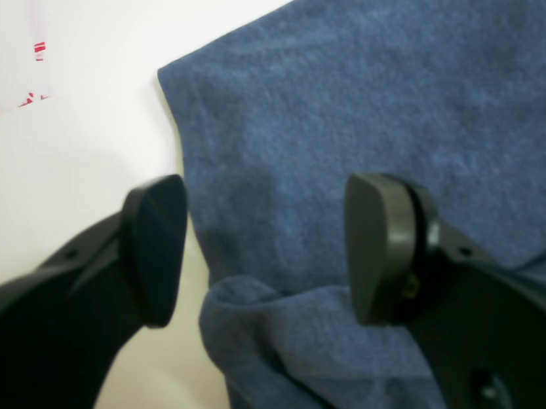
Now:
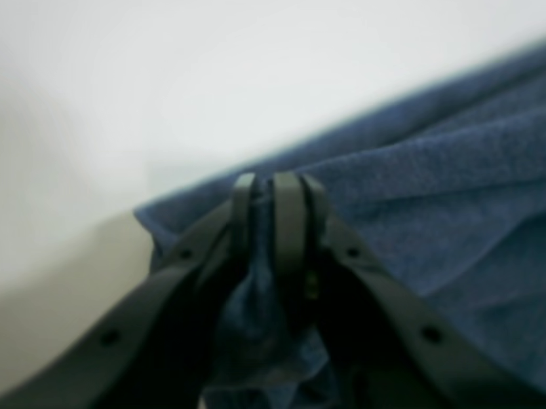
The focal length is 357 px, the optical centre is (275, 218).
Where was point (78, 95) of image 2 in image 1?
[130, 111]
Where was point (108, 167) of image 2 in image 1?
[146, 163]
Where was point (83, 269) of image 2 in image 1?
hidden
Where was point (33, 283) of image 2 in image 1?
hidden
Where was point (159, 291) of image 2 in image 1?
on the gripper
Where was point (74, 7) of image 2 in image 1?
[133, 50]
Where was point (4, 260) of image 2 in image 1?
[65, 229]
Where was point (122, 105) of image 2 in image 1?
[160, 119]
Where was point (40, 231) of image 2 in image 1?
[93, 208]
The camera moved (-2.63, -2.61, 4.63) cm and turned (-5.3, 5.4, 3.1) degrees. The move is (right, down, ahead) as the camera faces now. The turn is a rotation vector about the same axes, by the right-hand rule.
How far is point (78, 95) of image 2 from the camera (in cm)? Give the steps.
Same point in image 1: (130, 111)
Lens distortion: small
Corrected for the turn = (130, 111) rotated by (5.3, -5.4, -3.1) degrees = (76, 78)
Shift in y = 78 - 95 = -17 px
Pixels from centre = 78 - 218 = -140 px
Depth = (focal length * move down - pixels from centre * move ahead) / shift = (357 * (-2.61) - (-140) * 4.63) / (-17) = (-931.77 - (-648.2)) / (-17) = -283.57 / (-17) = 16.7 cm
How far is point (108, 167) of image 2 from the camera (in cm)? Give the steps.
Same point in image 1: (146, 163)
Lens distortion: small
Corrected for the turn = (146, 163) rotated by (5.3, -5.4, -3.1) degrees = (100, 134)
Shift in y = 134 - 167 = -33 px
Pixels from centre = 134 - 218 = -84 px
Depth = (focal length * move down - pixels from centre * move ahead) / shift = (357 * (-2.61) - (-84) * 4.63) / (-33) = (-931.77 - (-388.92)) / (-33) = -542.85 / (-33) = 16.4 cm
